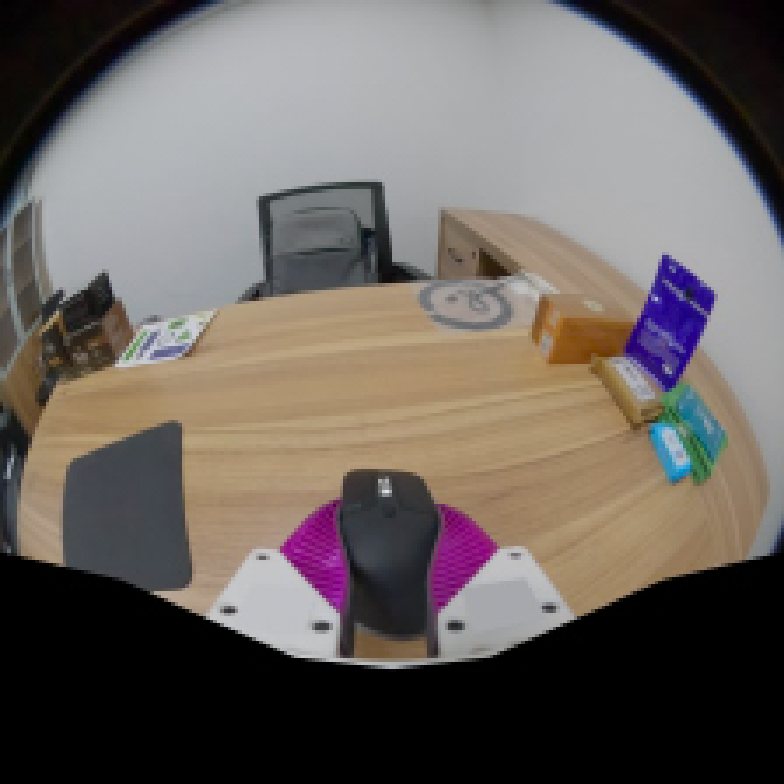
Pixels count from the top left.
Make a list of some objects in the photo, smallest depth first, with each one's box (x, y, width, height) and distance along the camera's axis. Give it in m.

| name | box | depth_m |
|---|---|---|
| brown cardboard box | [592, 357, 73, 73] | 0.314 |
| brown cardboard box | [532, 294, 102, 70] | 0.339 |
| white printed booklet | [116, 312, 101, 56] | 0.433 |
| black office chair | [238, 182, 189, 119] | 0.794 |

